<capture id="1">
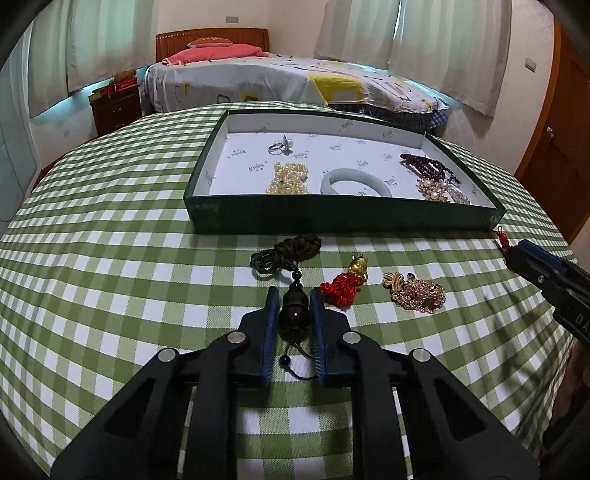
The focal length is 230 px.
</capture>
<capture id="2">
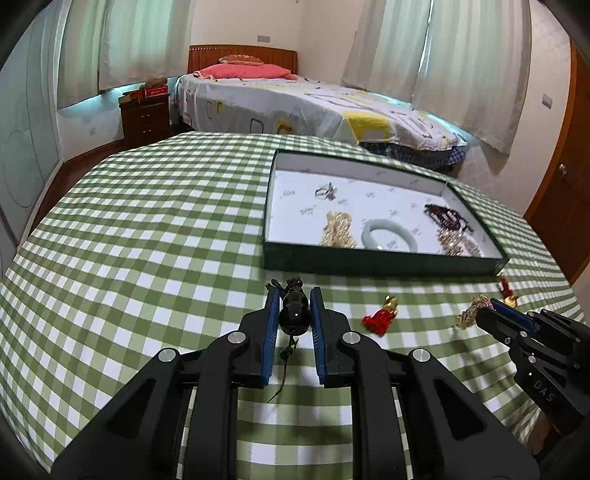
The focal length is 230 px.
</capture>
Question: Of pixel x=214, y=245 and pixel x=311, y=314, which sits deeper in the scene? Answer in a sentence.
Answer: Between pixel x=214, y=245 and pixel x=311, y=314, the greater distance from the camera belongs to pixel x=214, y=245.

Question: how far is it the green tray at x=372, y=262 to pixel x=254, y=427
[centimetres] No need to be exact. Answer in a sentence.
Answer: A string stretched from the green tray at x=372, y=262 to pixel x=254, y=427 would measure 16 cm.

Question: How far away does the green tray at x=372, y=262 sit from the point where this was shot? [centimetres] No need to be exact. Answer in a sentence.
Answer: From where the picture was taken, the green tray at x=372, y=262 is about 19 cm away.

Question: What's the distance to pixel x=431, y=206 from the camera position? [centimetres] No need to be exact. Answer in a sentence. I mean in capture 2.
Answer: Pixel x=431, y=206 lies at roughly 32 cm from the camera.

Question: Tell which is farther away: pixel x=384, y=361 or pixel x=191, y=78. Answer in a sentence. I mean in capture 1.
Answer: Of pixel x=384, y=361 and pixel x=191, y=78, the more distant from the viewpoint is pixel x=191, y=78.

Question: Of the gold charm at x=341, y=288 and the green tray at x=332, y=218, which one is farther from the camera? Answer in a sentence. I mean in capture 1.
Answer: Between the green tray at x=332, y=218 and the gold charm at x=341, y=288, the greater distance from the camera belongs to the green tray.

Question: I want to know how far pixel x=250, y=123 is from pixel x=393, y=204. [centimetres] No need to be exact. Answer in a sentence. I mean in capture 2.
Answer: Measured point to point, pixel x=250, y=123 and pixel x=393, y=204 are 75 cm apart.

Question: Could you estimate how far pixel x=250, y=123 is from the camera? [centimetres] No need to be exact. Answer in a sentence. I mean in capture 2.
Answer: Pixel x=250, y=123 has a depth from the camera of 84 cm.

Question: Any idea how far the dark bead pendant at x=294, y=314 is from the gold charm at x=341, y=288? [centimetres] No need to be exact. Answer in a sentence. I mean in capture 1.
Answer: The straight-line distance between the dark bead pendant at x=294, y=314 and the gold charm at x=341, y=288 is 3 cm.

